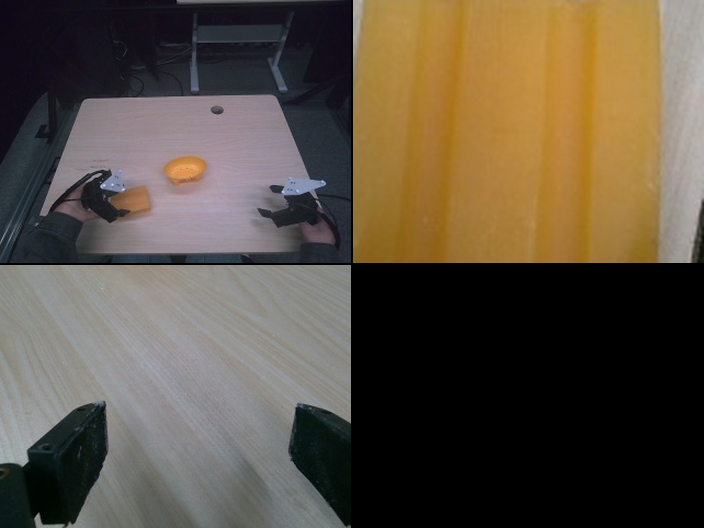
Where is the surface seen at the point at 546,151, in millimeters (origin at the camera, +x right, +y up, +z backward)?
(4, -5, -117)

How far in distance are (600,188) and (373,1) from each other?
0.229ft

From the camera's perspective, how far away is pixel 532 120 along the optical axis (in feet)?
0.391

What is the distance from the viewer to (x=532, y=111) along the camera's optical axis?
0.393 ft

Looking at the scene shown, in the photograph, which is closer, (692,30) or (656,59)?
(656,59)

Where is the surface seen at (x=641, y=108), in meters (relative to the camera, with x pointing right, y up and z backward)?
(0.024, 0.005, -0.120)

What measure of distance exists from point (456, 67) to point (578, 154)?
0.112 feet

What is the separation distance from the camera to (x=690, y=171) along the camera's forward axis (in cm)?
15.1

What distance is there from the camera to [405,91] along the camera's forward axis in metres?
0.121

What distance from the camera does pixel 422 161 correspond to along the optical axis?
0.116 meters

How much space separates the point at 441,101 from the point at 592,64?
3.5 cm

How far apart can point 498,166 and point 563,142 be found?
0.050 feet

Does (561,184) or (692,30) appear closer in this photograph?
(561,184)

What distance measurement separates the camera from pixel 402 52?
124 millimetres

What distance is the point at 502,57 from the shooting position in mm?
123

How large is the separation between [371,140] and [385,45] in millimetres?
24

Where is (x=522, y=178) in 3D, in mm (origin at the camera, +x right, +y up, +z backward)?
(-2, -10, -115)

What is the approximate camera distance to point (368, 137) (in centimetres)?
11.7

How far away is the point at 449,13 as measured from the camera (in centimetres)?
12.8

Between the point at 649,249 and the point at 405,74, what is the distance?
0.217ft
